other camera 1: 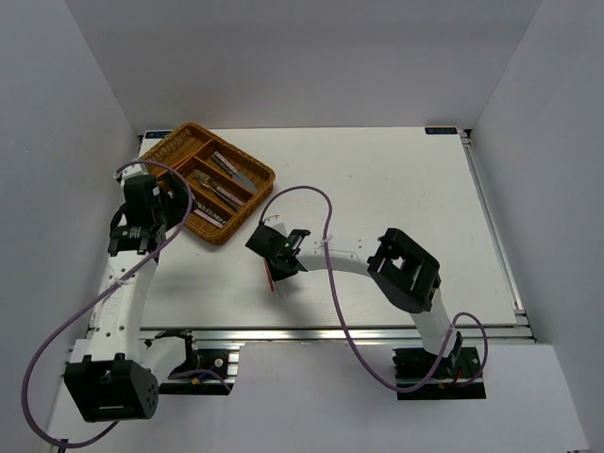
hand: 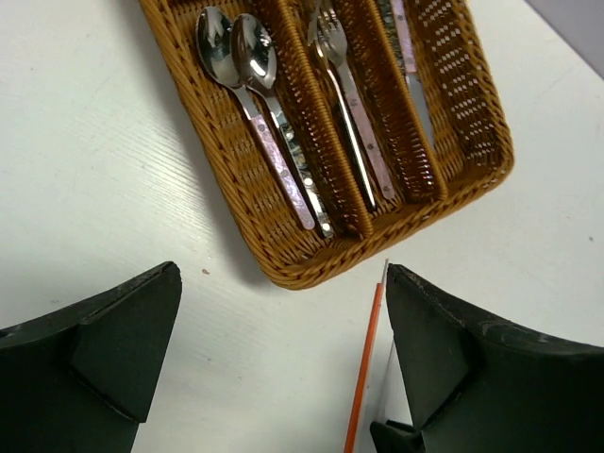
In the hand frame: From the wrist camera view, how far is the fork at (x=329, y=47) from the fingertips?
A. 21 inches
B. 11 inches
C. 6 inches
B.
